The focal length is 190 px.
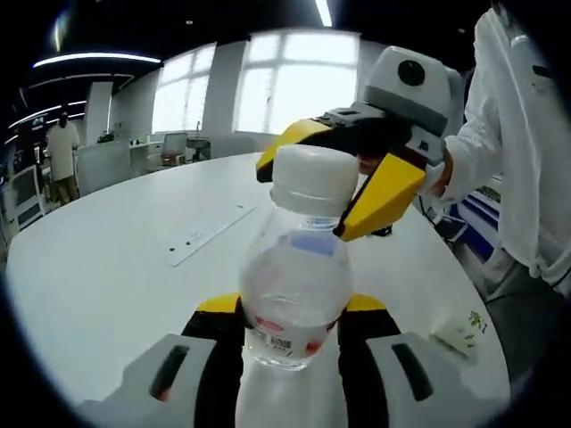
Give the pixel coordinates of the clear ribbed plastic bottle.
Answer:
(295,285)

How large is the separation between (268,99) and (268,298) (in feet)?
9.323

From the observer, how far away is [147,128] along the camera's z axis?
124.39 inches

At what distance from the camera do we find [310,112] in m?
2.280

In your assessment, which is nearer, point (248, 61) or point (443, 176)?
point (443, 176)

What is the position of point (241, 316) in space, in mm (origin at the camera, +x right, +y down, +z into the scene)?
(-27, 57, 89)

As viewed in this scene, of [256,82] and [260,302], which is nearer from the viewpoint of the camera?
[260,302]

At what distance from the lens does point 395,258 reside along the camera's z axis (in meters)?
0.340

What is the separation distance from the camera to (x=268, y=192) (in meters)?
0.620

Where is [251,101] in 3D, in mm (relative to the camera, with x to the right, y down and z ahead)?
(-606, -1670, 2434)

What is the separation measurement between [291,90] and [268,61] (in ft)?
2.160

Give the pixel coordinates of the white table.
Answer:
(115, 267)

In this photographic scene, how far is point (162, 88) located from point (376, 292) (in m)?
4.803

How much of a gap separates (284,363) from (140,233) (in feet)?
1.187

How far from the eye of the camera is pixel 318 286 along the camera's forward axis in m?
0.075

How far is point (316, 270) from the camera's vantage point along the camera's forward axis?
7.4 centimetres

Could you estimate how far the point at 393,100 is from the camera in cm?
11.6

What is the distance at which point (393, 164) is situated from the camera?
0.075 meters

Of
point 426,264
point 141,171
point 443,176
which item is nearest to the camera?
point 443,176
